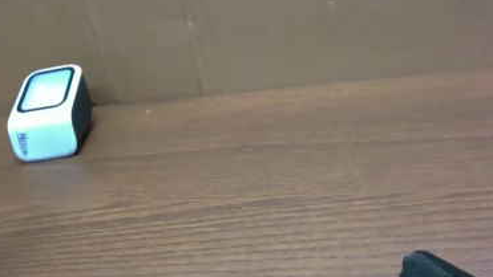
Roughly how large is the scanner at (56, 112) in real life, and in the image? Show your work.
Physical size ≈ 11.7 cm
Edge pixels: (7, 121), (92, 106)
Size in the image = sqrt((92 - 7)^2 + (121 - 106)^2) = 86 px
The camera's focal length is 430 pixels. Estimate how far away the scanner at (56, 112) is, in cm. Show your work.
Distance from the camera = focal length * physical size / size in the image = 430 * 11.7 / 86 = 58.5 cm
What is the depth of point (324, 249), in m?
0.338
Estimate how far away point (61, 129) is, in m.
0.550
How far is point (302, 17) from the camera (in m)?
0.582
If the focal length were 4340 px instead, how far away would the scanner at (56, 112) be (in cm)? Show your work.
Distance from the camera = focal length * physical size / size in the image = 4340 * 11.7 / 86 = 590.4 cm
